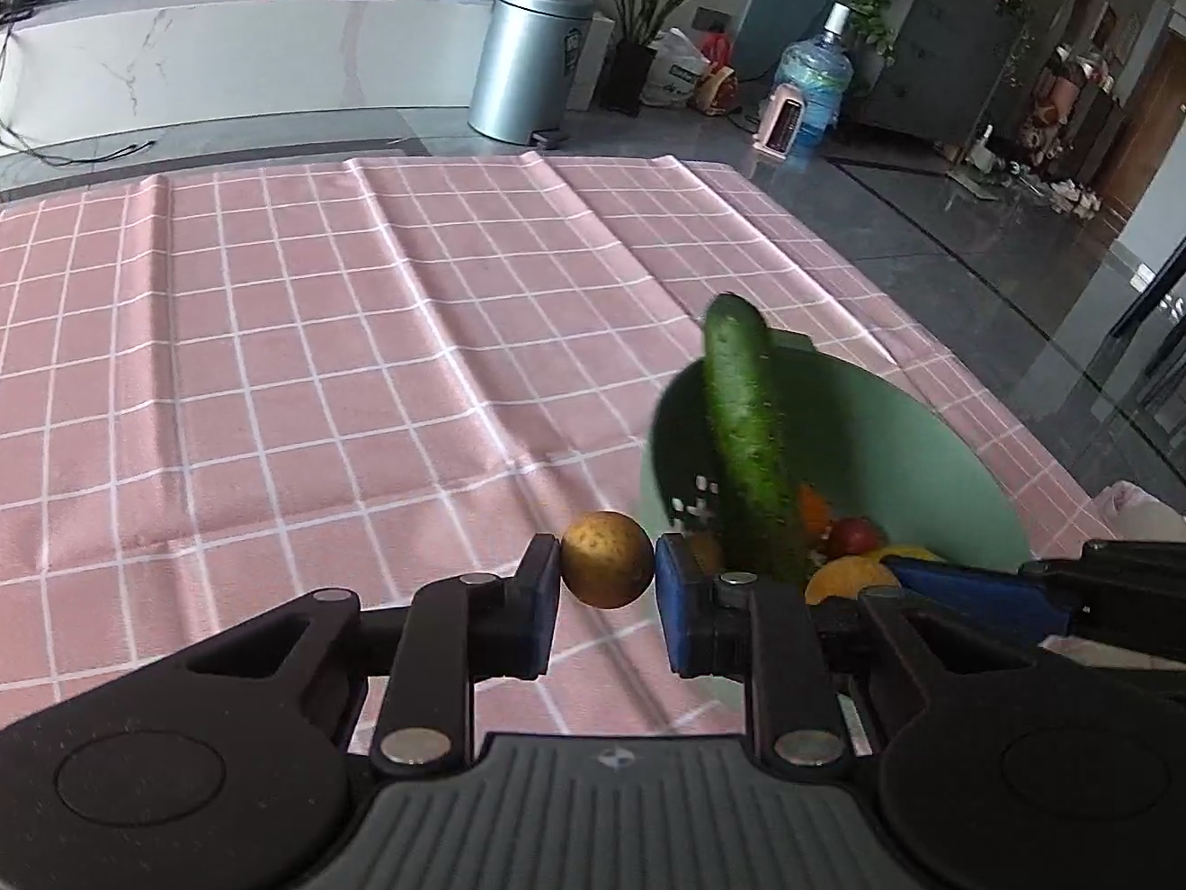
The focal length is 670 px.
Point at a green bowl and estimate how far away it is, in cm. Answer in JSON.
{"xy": [909, 439], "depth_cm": 33.8}
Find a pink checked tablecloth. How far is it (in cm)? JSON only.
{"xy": [253, 376], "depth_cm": 32.0}
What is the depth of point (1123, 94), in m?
3.928
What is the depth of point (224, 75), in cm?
127.3
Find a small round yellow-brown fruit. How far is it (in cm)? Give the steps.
Pixel: (608, 558)
Edges: (607, 511), (607, 609)
Apparent size = 609 - 511 = 98 px
Real size ≈ 2.2 cm
Depth = focal length × real size / apparent size = 670 × 2.2 / 98 = 15.0 cm
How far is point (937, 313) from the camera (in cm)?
167.0
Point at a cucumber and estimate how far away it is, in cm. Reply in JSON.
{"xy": [747, 439], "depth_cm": 28.0}
